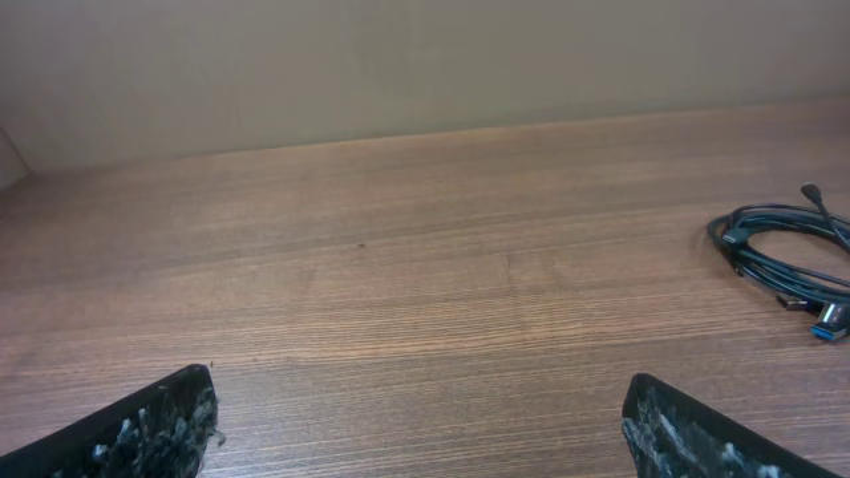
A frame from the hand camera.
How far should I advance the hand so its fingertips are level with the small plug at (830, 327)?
~0.148 m

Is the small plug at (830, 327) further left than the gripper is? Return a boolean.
False

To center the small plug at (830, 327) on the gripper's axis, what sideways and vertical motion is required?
0.257 m right; 0.096 m down

